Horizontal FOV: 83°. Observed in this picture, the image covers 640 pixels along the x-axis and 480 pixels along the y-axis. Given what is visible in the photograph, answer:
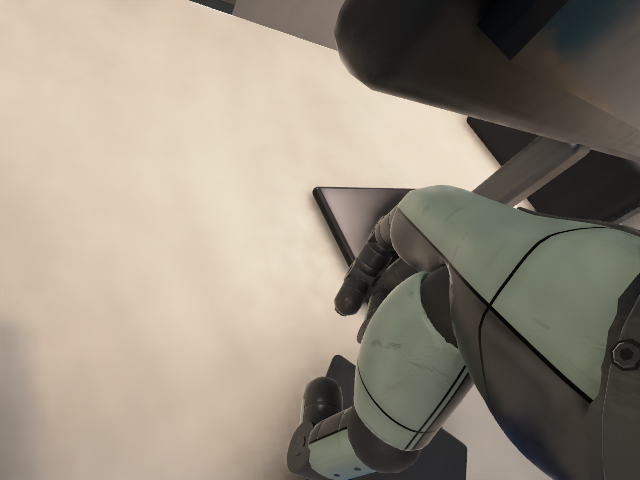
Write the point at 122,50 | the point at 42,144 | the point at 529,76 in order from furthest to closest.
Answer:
the point at 122,50 > the point at 42,144 > the point at 529,76

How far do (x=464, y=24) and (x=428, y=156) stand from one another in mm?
574

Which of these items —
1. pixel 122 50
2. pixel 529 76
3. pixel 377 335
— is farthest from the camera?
pixel 122 50

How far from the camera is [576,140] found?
1.135 ft

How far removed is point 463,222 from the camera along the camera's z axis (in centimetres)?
9.2

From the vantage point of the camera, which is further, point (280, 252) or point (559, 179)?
point (559, 179)

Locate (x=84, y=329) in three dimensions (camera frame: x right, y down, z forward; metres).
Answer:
(-0.162, 0.061, 0.249)

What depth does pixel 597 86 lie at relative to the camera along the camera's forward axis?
20.3 cm

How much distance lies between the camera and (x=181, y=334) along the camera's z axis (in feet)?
0.918

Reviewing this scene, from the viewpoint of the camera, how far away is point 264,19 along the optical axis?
186.5 cm

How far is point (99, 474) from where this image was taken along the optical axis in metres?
0.211

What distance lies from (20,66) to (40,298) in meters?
0.245

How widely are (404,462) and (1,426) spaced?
0.230 meters

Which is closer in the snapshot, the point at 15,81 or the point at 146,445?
the point at 146,445

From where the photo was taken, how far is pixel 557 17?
139 mm

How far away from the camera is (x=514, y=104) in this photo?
9.21 inches

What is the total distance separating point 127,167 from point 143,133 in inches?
2.10

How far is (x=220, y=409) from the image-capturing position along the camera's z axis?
0.866 feet

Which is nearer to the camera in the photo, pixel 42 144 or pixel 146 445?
pixel 146 445

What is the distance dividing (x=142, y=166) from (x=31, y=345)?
0.183 m

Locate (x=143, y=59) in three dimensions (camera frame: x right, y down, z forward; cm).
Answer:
(-21.4, -21.9, 43.9)

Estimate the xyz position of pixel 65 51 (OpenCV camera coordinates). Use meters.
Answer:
(-0.269, -0.199, 0.383)

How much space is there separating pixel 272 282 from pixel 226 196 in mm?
107
